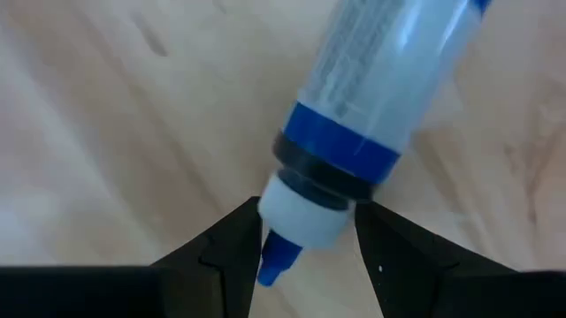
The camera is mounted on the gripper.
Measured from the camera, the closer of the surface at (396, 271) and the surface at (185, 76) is the surface at (396, 271).
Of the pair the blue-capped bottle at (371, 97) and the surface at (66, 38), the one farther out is the surface at (66, 38).
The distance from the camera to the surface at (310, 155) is 7.8 cm.
